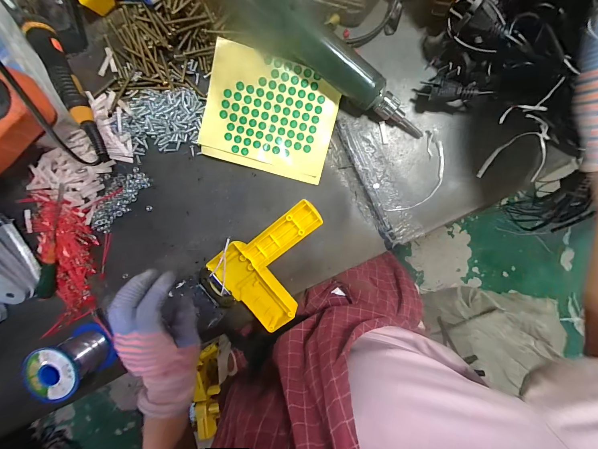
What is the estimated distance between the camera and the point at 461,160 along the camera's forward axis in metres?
0.317

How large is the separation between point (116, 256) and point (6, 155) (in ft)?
0.535

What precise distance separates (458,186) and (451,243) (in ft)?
2.952

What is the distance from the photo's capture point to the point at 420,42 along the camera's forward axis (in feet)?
1.019

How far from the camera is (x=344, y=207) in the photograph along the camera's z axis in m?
0.330

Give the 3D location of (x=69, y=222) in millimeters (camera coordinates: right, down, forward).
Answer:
(-304, -2, 346)

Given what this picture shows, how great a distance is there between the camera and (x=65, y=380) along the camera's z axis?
1.008 ft

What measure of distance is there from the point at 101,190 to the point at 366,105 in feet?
1.152

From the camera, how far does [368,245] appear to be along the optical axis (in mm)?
331

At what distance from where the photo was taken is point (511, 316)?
0.892 m

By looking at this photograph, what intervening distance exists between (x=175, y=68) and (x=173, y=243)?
21.8 cm

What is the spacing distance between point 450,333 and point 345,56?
3.109 ft

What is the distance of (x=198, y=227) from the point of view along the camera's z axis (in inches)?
13.46

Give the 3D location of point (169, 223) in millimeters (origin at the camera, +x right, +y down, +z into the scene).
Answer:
(-171, -1, 344)

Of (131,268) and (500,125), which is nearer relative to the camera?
(500,125)

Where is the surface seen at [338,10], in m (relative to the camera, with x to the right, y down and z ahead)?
(0.046, -0.251, 0.307)

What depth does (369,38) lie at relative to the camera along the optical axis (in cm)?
30.8

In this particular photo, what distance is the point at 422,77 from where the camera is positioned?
31.4 cm

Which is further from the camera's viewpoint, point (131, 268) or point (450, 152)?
point (131, 268)

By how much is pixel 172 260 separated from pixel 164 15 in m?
0.294
